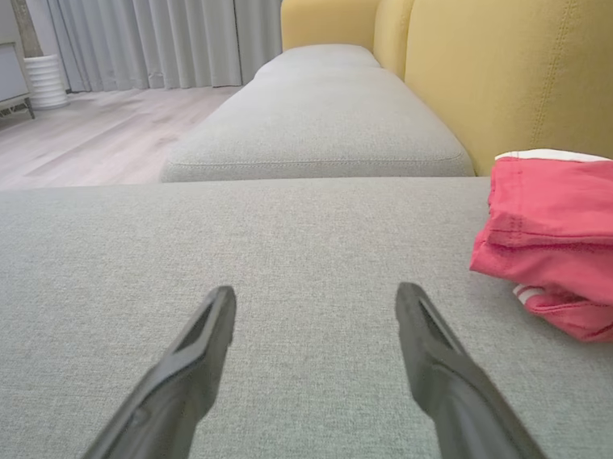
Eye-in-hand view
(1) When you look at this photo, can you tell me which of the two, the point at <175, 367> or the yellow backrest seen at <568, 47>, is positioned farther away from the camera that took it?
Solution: the yellow backrest seen at <568, 47>
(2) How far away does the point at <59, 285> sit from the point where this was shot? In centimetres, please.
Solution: 28.1 centimeters
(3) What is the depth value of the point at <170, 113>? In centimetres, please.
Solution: 283.9 centimeters
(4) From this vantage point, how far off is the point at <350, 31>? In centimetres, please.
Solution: 273.2 centimeters
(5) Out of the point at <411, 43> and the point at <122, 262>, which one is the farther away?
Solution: the point at <411, 43>
